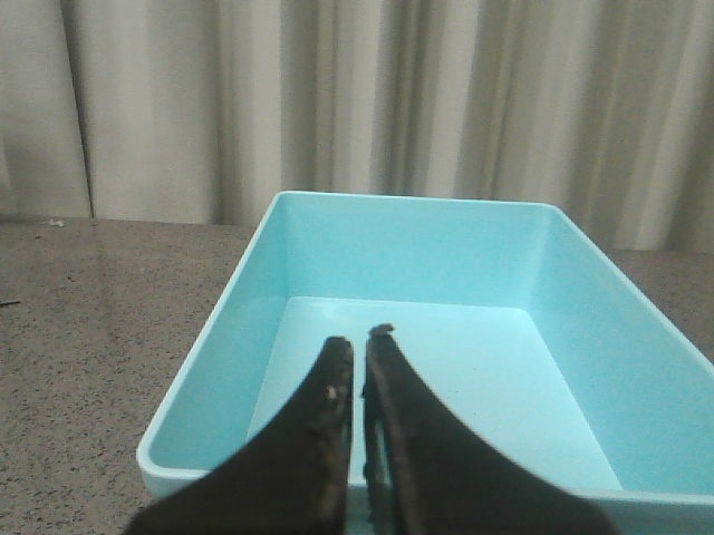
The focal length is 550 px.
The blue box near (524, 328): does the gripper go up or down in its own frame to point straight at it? Shift down.
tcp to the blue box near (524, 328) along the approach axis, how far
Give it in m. 0.315 m.
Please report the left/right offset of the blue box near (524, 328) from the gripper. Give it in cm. 14.7 cm to the right, roughly.
